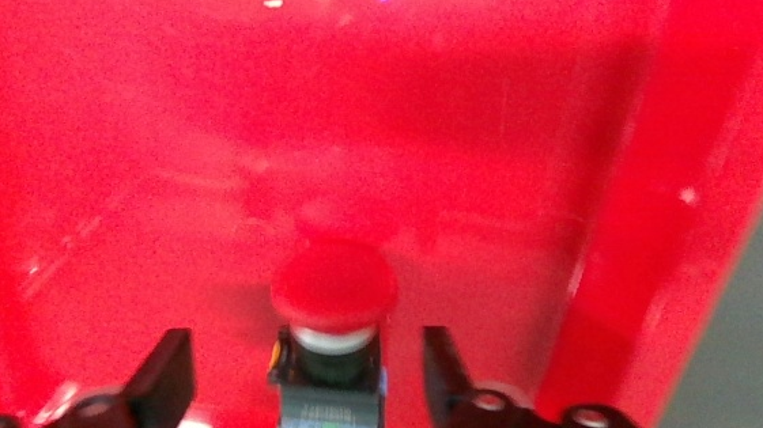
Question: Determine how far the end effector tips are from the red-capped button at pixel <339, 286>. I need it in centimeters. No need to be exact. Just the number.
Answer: 3

